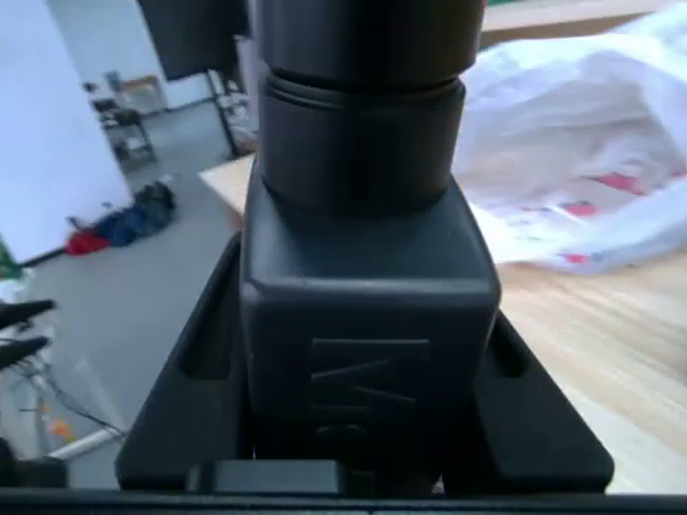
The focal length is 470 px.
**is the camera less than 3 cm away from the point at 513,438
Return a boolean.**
false

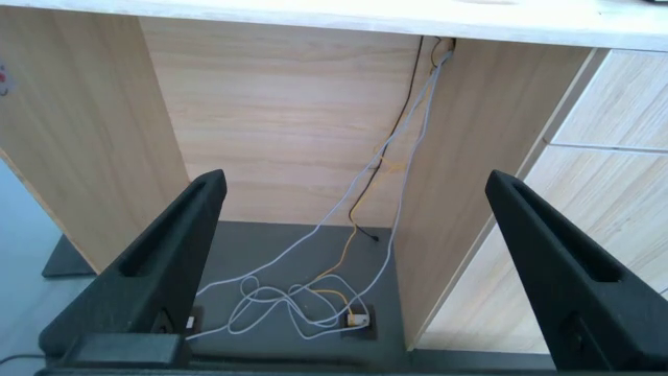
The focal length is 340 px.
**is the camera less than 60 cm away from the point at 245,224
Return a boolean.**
false

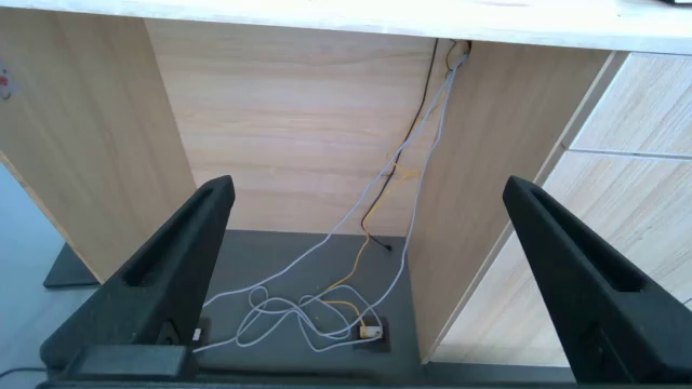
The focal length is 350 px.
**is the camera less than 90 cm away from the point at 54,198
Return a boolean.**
true

